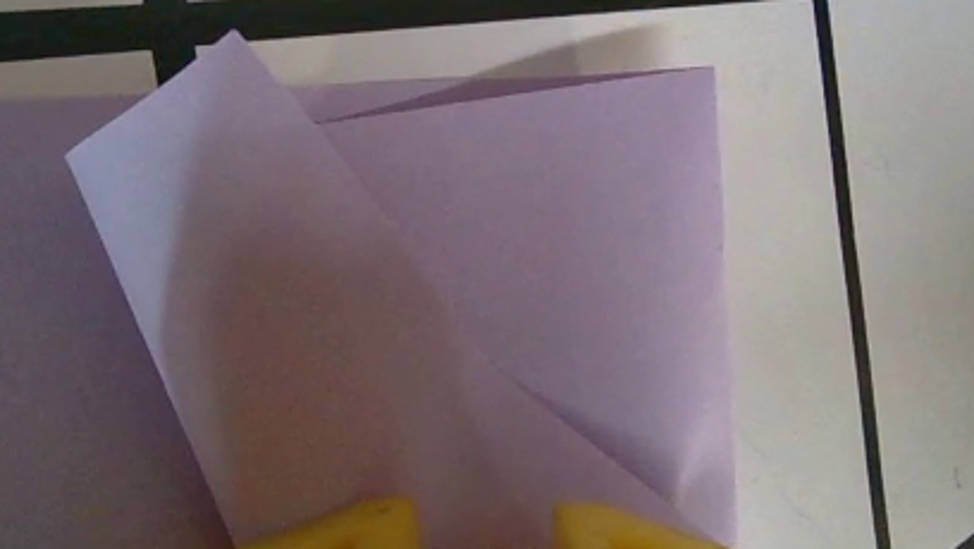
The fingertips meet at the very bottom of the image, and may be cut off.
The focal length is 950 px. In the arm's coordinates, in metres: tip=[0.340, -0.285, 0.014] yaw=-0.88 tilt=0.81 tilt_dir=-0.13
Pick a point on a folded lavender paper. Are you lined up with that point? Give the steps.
Folded lavender paper: pixel (495, 247)
Where the gripper would land if lowered straight down: (480, 547)
Error right in the picture: about 0.003 m
Error up in the picture: about 0.030 m
Picture right, in the arm's axes = (cos(yaw), sin(yaw)) = (cos(-0.88), sin(-0.88)) = (0.637, -0.771)
Picture up, in the arm's axes = (-sin(yaw), cos(yaw)) = (0.771, 0.637)
Move = error right * picture right + error up * picture up = 0.003 * (0.637, -0.771) + 0.030 * (0.771, 0.637) = (0.025, 0.017) m
Goal = tip + move = (0.340, -0.285) + (0.025, 0.017) = (0.365, -0.268) m
Length of the move = sqrt(0.025^2 + 0.017^2) = 0.030 m
Lined up (within 0.02 m)? 0.030 >= 0.02, so no
